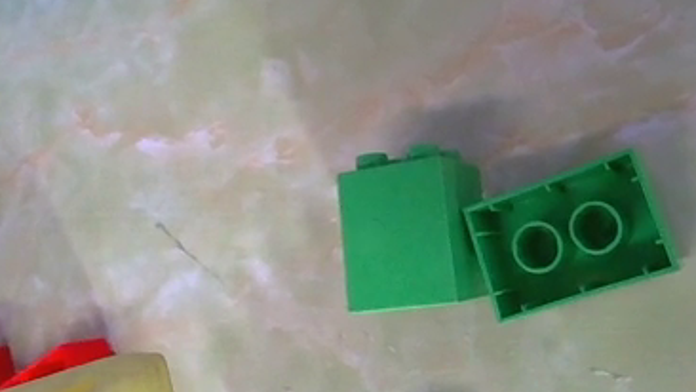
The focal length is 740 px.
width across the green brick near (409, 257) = 33mm
